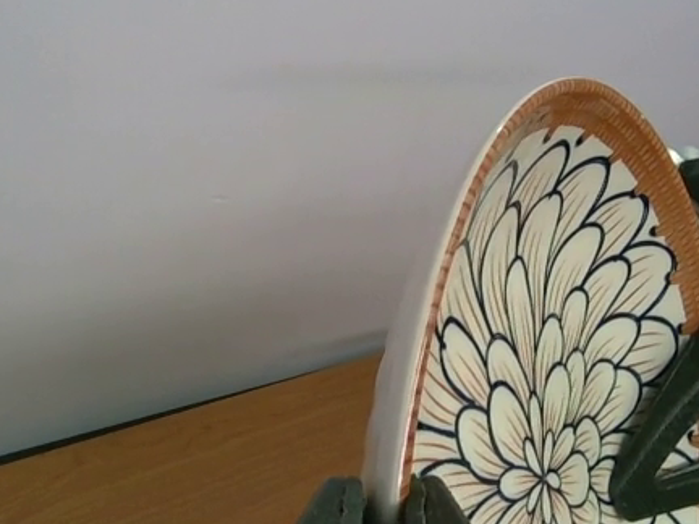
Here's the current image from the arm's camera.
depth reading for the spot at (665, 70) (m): 0.70
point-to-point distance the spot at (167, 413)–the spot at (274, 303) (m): 0.14
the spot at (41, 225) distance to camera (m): 0.44
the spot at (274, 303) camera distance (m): 0.58
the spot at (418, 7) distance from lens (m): 0.51
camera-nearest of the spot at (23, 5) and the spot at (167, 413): spot at (23, 5)
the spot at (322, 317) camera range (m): 0.62
